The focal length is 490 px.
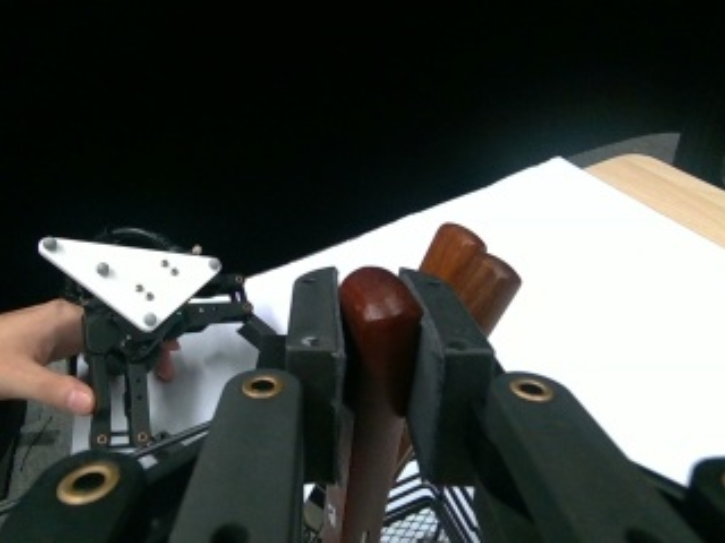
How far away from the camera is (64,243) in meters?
0.237

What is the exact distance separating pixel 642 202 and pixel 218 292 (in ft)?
1.300

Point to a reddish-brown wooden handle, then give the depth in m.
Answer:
(379, 324), 0.084 m

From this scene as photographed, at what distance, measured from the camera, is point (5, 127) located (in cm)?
78.5

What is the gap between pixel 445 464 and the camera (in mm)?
79

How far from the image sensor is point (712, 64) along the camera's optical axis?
4.040 ft

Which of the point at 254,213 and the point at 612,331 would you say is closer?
the point at 612,331

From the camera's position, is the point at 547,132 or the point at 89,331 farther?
the point at 547,132

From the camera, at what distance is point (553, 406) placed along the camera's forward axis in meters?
0.068

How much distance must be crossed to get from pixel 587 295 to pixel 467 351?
33.9 cm

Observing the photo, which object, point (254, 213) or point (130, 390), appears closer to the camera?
point (130, 390)

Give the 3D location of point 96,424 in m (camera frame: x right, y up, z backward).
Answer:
(-0.159, -0.092, -0.281)

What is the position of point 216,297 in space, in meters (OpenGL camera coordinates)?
(-0.113, -0.020, -0.371)

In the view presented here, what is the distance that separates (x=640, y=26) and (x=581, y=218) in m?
0.978

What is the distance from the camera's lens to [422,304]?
88 millimetres

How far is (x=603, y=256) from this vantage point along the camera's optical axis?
40.7 centimetres

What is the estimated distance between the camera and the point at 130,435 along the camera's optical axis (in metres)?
0.283

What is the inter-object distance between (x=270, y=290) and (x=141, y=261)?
17.5 cm
